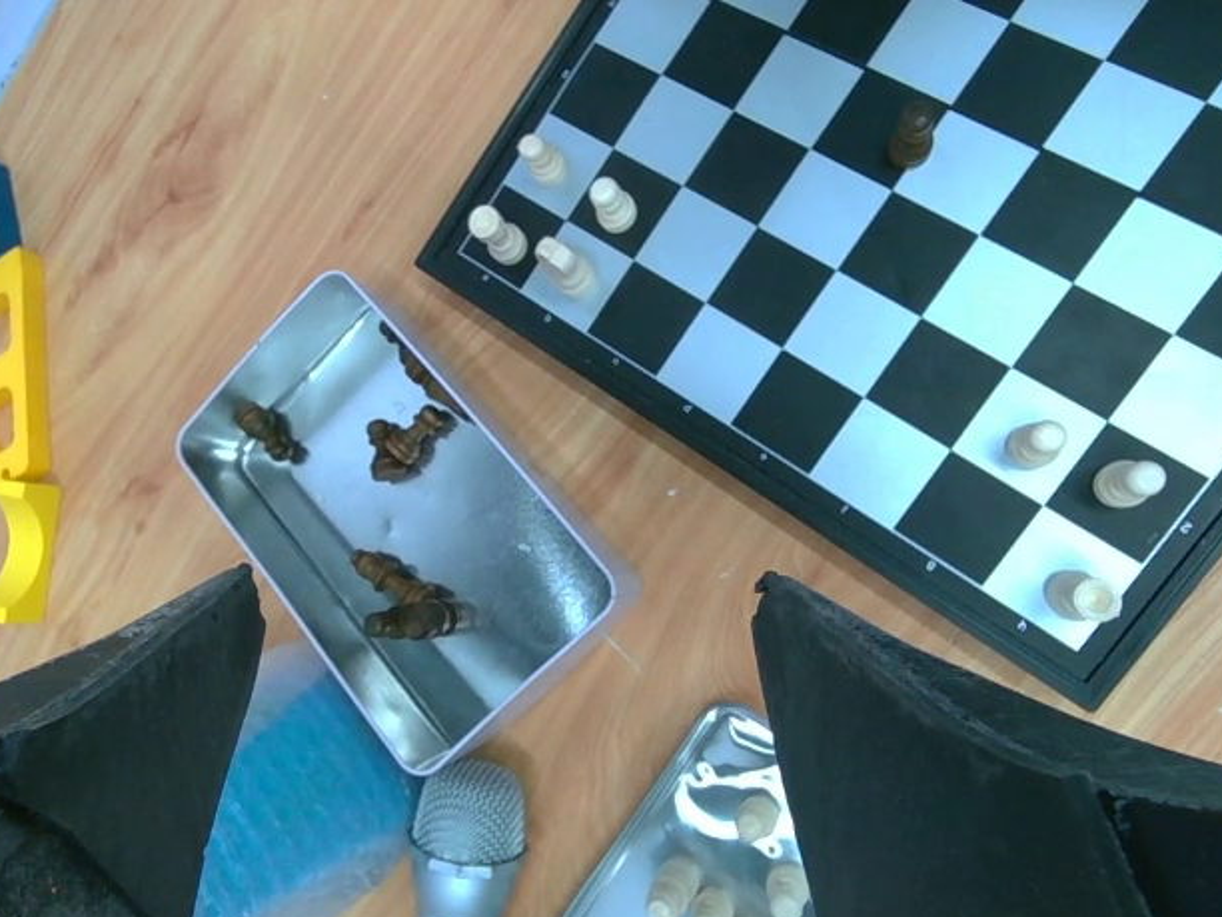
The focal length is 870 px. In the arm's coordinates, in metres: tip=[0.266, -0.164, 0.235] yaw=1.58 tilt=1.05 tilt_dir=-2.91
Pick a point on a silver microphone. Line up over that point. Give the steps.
Silver microphone: pixel (462, 860)
Spot straight below the gripper: (705, 592)
Error right in the picture ≈ -0.088 m
Error up in the picture ≈ -0.104 m
Picture right, in the arm's axes = (cos(yaw), sin(yaw)) = (cos(1.58), sin(1.58)) = (-0.009, 1.000)
Picture up, in the arm's axes = (-sin(yaw), cos(yaw)) = (-1.000, -0.009)
Move = error right × picture right + error up × picture up = -0.088 × (-0.009, 1.000) + (-0.104) × (-1.000, -0.009) = (0.105, -0.087) m
New position = tip + move = (0.266, -0.164) + (0.105, -0.087) = (0.371, -0.251) m
Distance to move = √(0.105² + (-0.087)²) = 0.136 m
Already lined up (within 0.02 m)? 0.136 ≥ 0.02, so no
